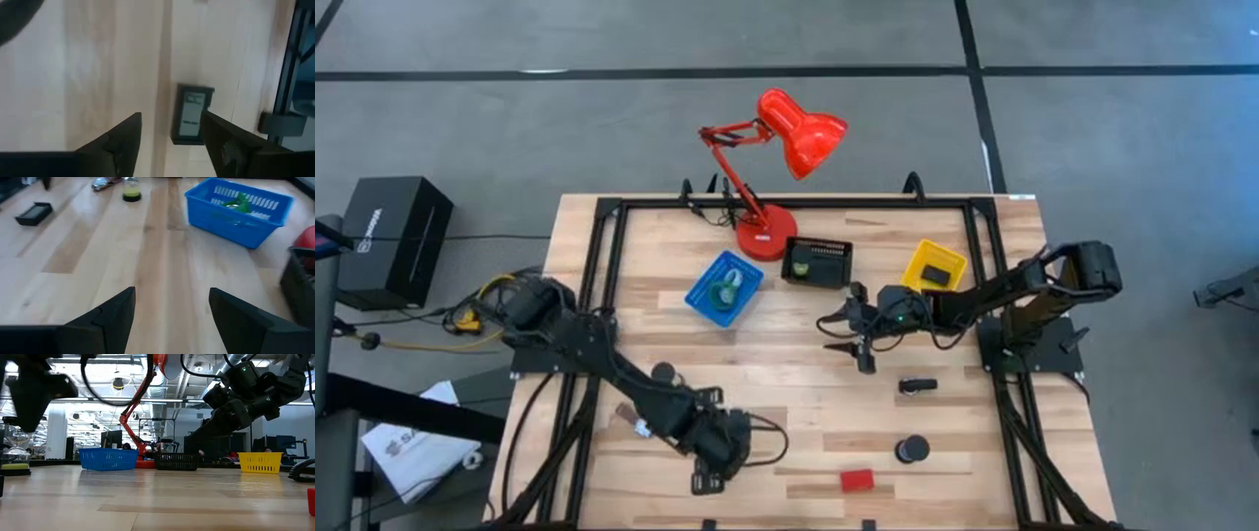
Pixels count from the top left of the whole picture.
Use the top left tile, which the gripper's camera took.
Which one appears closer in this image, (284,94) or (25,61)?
(25,61)

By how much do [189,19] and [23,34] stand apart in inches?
5.94

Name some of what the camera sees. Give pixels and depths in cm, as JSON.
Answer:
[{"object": "tiny black gadget", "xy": [192, 120], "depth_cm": 16.2}]

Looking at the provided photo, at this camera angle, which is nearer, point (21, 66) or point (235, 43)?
point (21, 66)

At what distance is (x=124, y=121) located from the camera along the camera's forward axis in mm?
89

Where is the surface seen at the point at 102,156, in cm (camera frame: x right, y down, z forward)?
(-1.7, 2.0, 4.7)

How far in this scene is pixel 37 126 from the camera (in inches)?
6.06

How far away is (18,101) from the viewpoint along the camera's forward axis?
0.147m

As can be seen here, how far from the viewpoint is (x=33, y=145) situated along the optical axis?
157 millimetres

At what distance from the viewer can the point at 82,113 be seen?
158 mm

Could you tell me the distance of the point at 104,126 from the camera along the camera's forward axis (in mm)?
163

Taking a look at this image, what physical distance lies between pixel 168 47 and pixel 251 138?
0.114m

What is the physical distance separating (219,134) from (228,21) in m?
0.130

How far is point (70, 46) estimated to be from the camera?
0.476 ft

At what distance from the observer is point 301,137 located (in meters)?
0.200

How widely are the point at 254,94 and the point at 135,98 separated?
13.4 centimetres

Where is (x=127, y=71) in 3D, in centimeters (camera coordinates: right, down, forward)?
(-3.1, -1.8, 15.7)

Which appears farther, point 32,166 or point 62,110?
point 62,110
